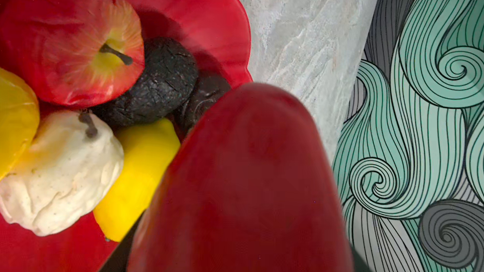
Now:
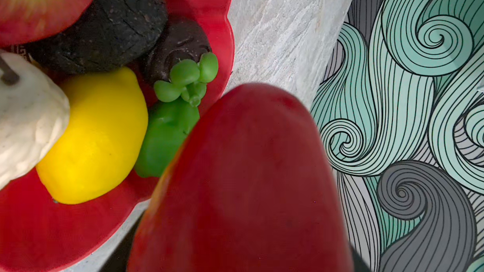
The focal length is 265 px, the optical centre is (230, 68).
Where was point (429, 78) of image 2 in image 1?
[457, 110]
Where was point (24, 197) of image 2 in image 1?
[83, 236]
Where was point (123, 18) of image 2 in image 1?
[164, 79]
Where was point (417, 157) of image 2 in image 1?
[458, 195]
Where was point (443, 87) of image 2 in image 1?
[474, 118]
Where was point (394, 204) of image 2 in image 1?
[441, 250]
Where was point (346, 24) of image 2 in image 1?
[364, 62]
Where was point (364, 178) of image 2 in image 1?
[403, 221]
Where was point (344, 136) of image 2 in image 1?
[376, 176]
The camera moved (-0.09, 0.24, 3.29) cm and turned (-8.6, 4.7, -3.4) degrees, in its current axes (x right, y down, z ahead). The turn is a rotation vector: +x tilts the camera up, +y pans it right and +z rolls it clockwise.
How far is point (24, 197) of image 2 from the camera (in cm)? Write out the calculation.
In image 1: (83, 236)
Lens distortion: small, but non-square pixels can throw off triangulation
Depth by eye ≈ 16.9 cm
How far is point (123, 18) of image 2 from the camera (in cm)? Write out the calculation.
In image 1: (164, 79)
Lens distortion: small
Corrected for the turn = (164, 79) rotated by (8.6, -4.7, 3.4) degrees = (141, 34)
Disparity in x = 141 − 123 = 18 px
Pixels from centre = 141 − 230 = -89 px
Depth = (focal length × move right − pixels from centre × move ahead) / disparity = (265 × (-0.09) − (-89) × 3.29) / 18 = (-23.85 − (-292.81)) / 18 = 268.96 / 18 = 14.9 cm
